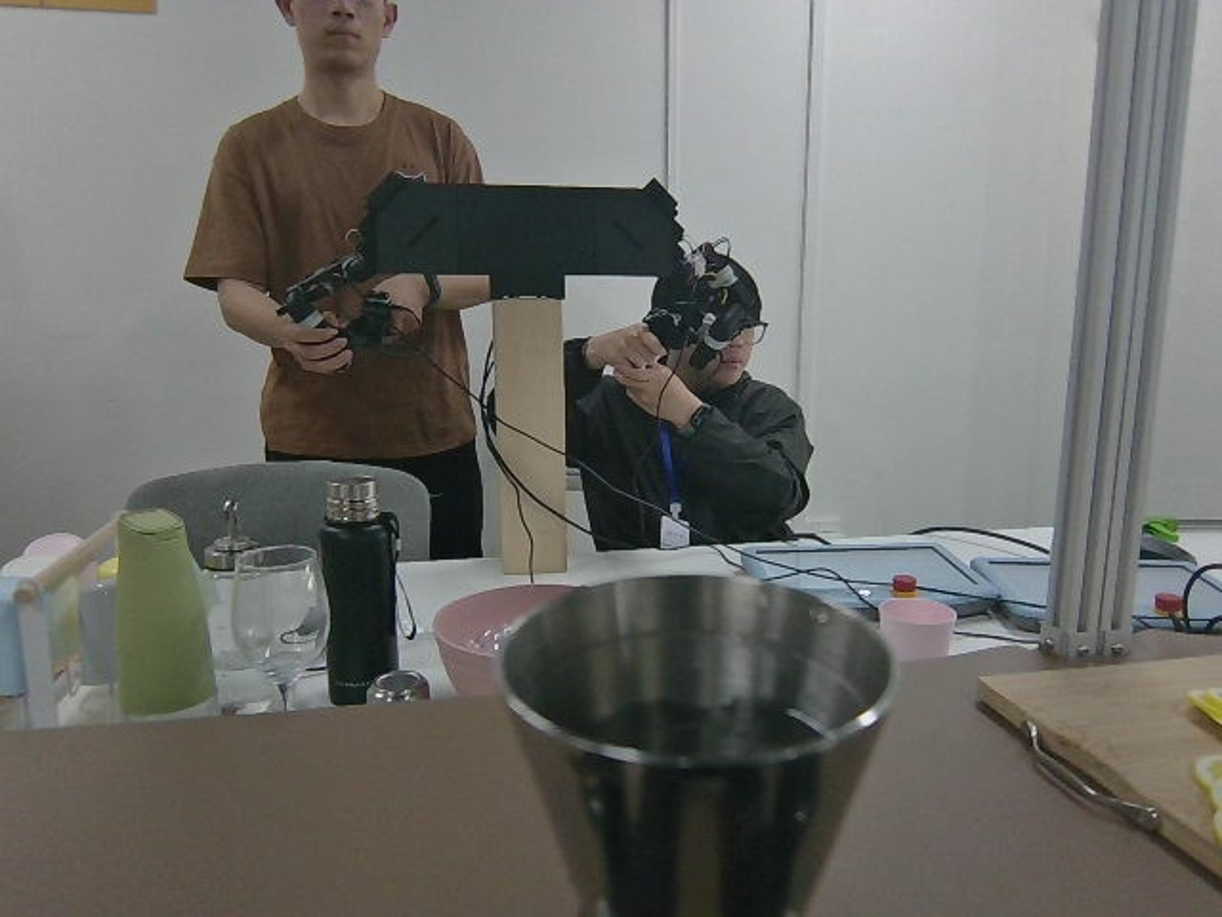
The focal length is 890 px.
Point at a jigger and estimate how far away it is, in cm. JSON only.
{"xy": [697, 715], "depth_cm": 15.7}
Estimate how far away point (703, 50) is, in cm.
249.8
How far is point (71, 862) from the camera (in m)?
0.48
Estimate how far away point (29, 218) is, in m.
2.19
